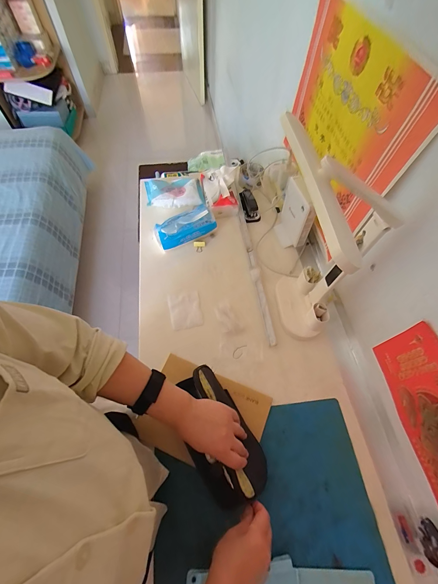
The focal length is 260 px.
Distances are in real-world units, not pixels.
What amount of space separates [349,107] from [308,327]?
466 mm

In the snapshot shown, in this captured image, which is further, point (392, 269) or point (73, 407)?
point (392, 269)

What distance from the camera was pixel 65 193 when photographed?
1.37m

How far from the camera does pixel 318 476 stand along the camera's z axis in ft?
1.62

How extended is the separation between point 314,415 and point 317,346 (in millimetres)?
151

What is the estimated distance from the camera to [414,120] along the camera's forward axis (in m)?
0.39

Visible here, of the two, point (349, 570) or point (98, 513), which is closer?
point (98, 513)

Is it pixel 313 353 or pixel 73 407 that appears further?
pixel 313 353

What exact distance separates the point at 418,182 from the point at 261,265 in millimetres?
379

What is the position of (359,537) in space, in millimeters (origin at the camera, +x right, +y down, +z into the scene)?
(242, 424, 450)

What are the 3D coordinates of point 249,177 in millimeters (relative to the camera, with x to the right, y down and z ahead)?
(99, -368, 840)

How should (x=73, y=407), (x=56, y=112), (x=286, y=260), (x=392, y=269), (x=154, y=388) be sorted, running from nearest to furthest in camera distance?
(x=73, y=407)
(x=154, y=388)
(x=392, y=269)
(x=286, y=260)
(x=56, y=112)

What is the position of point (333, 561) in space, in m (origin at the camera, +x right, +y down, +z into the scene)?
(0.192, 0.450, 0.436)

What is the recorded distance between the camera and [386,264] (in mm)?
486

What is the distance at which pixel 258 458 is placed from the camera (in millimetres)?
474

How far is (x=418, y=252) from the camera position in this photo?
1.375ft

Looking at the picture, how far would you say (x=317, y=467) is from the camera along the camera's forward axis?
1.646ft

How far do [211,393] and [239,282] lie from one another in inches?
12.25

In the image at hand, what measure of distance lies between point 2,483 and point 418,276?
1.820 ft

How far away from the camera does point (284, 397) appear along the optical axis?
55.7cm

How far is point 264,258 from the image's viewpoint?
721mm

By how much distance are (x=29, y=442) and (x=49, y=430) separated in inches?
0.71

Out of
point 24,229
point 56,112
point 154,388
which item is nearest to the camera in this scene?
point 154,388
